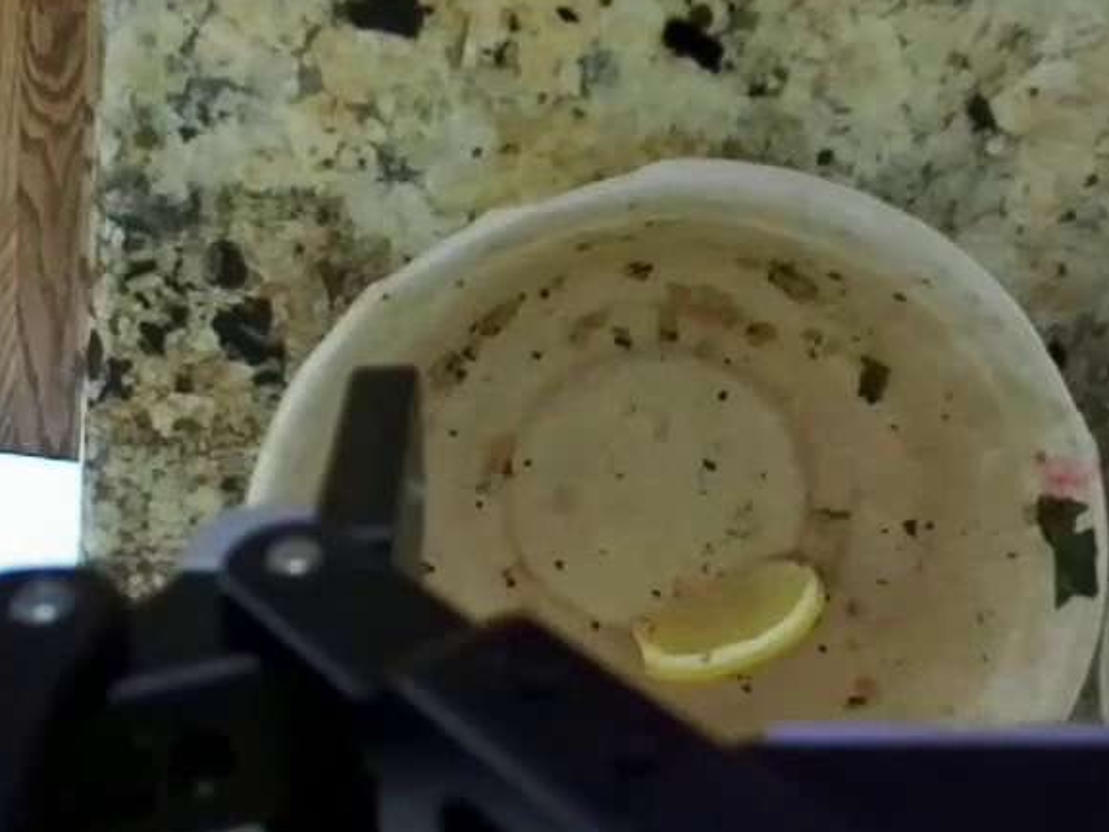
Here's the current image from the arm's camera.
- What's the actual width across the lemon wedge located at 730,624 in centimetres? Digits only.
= 2.7
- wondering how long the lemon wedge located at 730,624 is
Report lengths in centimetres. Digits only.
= 5.3
